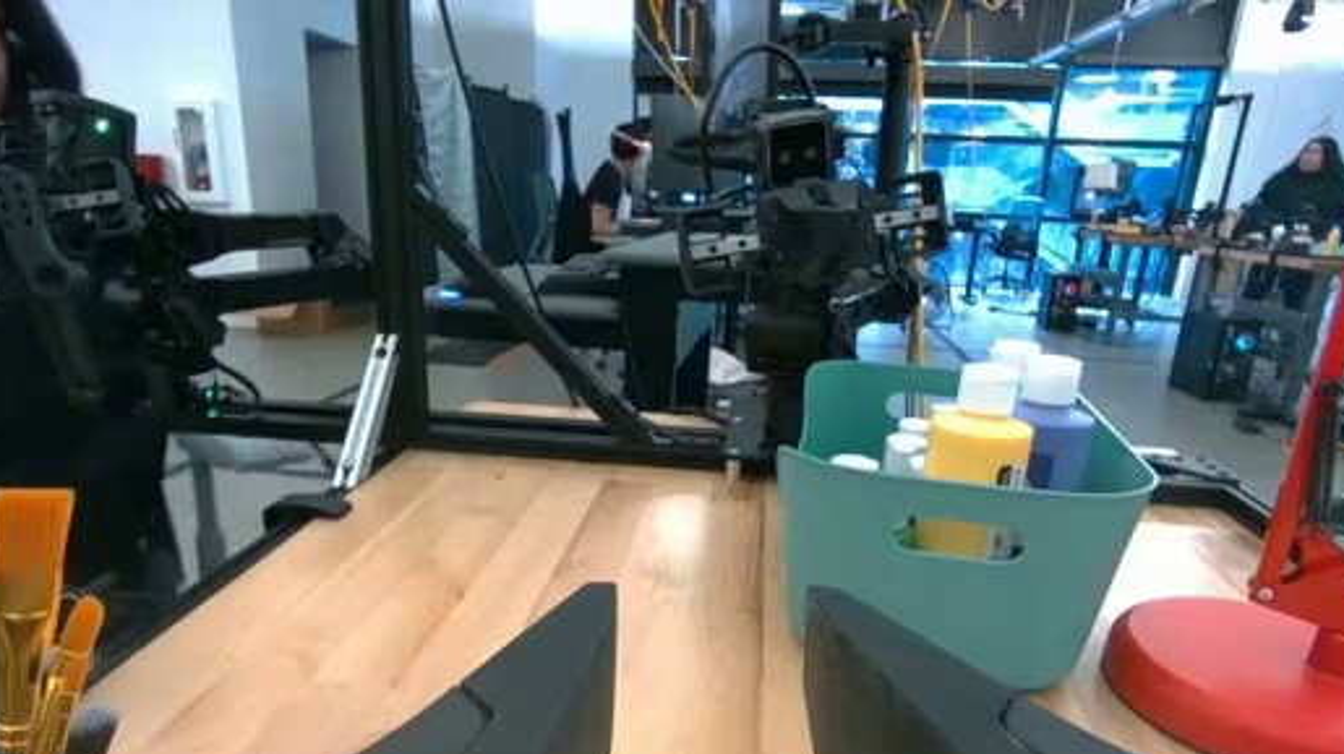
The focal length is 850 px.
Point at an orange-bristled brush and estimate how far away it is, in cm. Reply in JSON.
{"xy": [30, 512], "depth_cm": 16.9}
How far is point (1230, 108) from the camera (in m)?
5.01
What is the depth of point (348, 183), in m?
5.80
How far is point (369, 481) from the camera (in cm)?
71.2
